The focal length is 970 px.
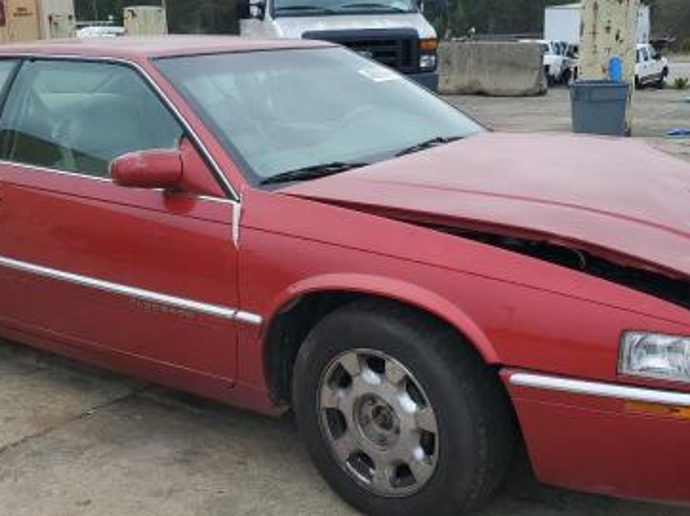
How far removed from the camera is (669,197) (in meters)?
3.27

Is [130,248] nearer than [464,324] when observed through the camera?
No

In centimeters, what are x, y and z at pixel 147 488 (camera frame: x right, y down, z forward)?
(-69, 80, 337)

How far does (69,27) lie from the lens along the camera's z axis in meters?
24.4

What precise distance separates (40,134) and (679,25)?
253ft

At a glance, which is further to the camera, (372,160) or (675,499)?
(372,160)

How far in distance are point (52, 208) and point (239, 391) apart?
1.09 m

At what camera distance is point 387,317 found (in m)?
2.93

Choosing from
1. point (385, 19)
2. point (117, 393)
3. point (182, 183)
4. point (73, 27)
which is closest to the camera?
point (182, 183)

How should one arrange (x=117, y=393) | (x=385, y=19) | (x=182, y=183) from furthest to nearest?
1. (x=385, y=19)
2. (x=117, y=393)
3. (x=182, y=183)

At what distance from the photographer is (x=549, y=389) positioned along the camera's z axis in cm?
267

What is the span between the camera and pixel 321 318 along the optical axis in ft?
10.4

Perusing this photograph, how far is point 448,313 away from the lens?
2.76 m

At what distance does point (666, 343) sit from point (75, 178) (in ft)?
7.55

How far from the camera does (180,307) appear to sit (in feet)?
11.2

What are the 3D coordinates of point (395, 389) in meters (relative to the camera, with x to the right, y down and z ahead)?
(0.15, 0.40, 2.95)

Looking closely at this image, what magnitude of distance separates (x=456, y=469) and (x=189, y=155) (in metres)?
1.42

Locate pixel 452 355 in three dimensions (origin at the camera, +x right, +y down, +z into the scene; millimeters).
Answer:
(311, 282, 2822)

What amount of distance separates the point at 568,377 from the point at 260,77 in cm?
188

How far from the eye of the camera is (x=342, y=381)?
3094 mm

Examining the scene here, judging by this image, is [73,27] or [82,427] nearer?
[82,427]

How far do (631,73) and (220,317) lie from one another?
37.7ft

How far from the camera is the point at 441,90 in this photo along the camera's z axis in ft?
65.8
